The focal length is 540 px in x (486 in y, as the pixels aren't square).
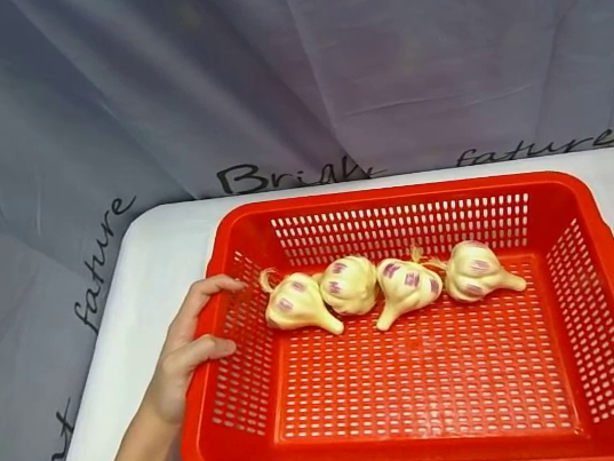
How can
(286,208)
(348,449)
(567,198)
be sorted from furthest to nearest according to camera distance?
(286,208) > (567,198) > (348,449)

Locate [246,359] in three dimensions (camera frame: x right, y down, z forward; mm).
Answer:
(-54, 128, 512)

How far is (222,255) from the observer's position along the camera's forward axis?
1.722ft

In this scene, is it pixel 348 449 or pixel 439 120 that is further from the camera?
pixel 439 120

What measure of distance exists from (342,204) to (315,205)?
27 millimetres

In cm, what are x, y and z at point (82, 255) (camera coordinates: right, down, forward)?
(-25.5, 3.0, 64.5)

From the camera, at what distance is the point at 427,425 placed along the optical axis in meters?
0.495

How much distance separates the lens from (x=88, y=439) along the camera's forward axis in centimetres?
58.1

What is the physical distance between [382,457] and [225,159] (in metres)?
0.378

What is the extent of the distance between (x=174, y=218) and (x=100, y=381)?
0.711 ft

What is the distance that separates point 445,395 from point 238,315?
204 mm

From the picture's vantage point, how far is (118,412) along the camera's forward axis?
58.5cm

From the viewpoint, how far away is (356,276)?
0.528 m

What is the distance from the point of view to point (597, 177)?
58.1 centimetres

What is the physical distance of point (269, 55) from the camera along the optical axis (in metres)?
0.445

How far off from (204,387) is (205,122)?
0.923 ft

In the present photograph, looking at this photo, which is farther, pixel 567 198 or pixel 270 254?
pixel 270 254

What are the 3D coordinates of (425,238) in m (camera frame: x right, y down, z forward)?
(0.118, 0.008, 0.536)

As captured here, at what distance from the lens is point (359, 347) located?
54.8 centimetres

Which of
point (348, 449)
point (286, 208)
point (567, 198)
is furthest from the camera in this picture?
point (286, 208)

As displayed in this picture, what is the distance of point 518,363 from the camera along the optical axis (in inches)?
19.74

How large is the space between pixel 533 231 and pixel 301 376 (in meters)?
0.275
